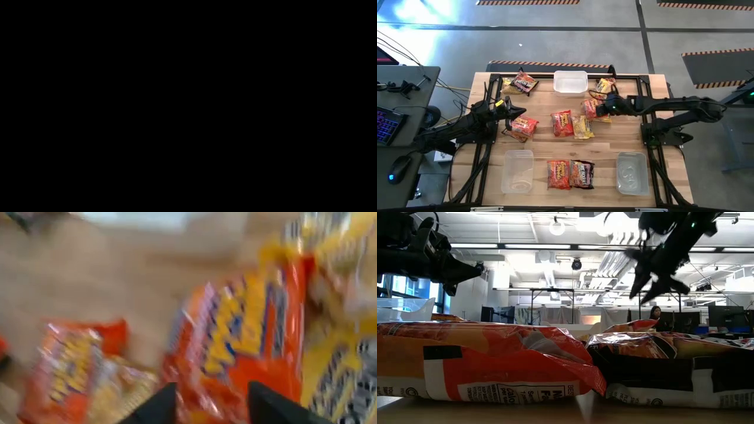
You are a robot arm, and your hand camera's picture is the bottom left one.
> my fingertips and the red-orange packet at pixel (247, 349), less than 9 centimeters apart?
yes
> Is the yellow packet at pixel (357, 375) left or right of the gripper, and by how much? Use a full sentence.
The lateral move that lines the hand up with the yellow packet at pixel (357, 375) is 11.7 centimeters to the right.
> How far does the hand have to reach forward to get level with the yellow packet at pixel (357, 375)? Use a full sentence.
The along-axis distance from the fingertips to the yellow packet at pixel (357, 375) works out to 7.3 centimeters.
